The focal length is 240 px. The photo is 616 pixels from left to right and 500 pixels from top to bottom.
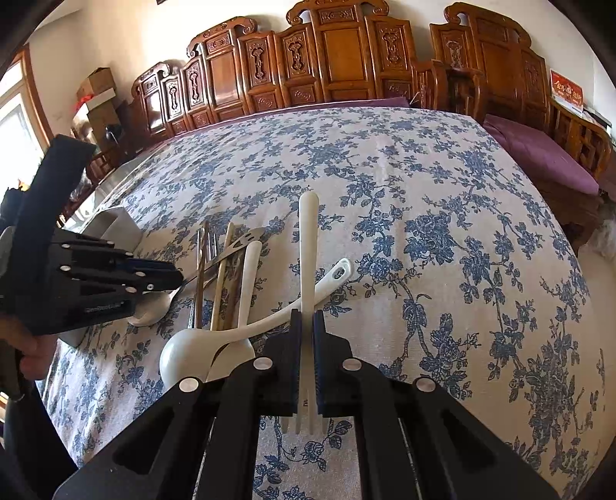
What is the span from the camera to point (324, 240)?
21.2 centimetres

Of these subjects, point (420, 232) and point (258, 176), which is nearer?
point (420, 232)

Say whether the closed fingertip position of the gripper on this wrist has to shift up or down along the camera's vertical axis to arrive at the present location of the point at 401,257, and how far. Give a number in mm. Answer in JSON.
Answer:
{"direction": "up", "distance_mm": 38}

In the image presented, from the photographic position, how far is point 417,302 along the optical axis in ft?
0.509

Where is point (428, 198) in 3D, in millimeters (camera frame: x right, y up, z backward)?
(131, 66, -225)

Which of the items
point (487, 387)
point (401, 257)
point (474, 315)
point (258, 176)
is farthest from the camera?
point (258, 176)

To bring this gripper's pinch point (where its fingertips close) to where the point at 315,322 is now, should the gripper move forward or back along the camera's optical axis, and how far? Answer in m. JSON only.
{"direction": "back", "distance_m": 0.019}

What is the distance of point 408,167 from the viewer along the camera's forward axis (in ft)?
0.890

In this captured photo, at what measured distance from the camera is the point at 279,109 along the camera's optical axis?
3.636 ft

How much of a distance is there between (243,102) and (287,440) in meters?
1.480

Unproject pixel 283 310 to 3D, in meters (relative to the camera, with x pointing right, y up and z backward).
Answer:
(-0.017, -0.037, -0.171)

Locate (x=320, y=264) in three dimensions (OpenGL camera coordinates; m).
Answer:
(0.011, -0.004, -0.196)

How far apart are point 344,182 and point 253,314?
0.185m

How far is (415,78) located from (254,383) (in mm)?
1223

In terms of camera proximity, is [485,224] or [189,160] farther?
[189,160]

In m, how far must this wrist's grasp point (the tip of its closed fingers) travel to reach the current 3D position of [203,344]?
0.071

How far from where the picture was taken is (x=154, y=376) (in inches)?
5.89

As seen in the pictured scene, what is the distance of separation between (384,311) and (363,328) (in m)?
0.019

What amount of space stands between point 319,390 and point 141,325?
19.5cm

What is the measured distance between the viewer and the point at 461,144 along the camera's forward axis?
0.999ft

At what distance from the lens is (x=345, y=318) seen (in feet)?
0.524

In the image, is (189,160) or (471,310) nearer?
(471,310)

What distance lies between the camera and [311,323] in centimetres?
12.0

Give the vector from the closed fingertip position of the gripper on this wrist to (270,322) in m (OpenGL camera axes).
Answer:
(-0.027, -0.009, -0.035)

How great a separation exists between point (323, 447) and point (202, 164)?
49.1 cm

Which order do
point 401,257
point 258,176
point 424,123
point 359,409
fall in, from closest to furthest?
point 359,409
point 401,257
point 258,176
point 424,123

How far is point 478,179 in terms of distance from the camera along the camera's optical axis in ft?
0.765
